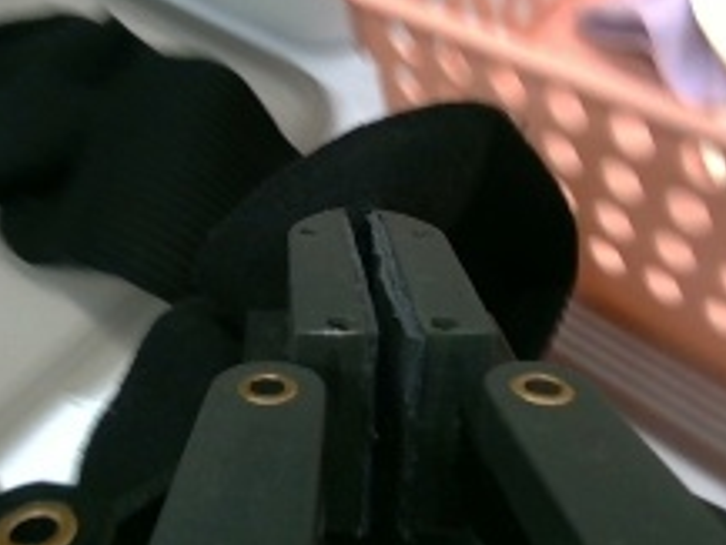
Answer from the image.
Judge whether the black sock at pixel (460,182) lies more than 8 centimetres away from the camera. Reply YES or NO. YES.
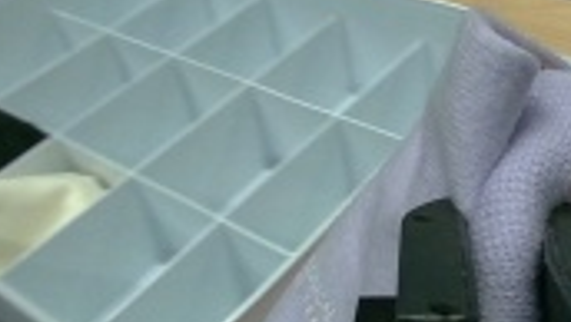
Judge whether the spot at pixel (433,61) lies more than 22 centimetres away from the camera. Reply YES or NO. YES.
